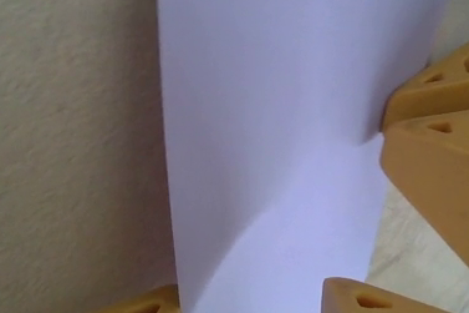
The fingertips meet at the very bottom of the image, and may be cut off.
Q1. At what distance from the camera does the sheet near (292, 14) appear? Answer in a sentence.
A1. The sheet near (292, 14) appears at a camera distance of 9.6 cm.

Q2. Does the robot need to move its hand up or down, as its camera sees things, to point at the sheet near (292, 14)? Answer in a sentence.
A2. Judging by the wrist camera, the tool tip reaches alignment with the sheet near (292, 14) by moving up.

Q3. How far should the hand move laterally to line up with the sheet near (292, 14)? Answer in a sentence.
A3. To be in line with the sheet near (292, 14), the fingertips should slide 0.7 cm to the right.

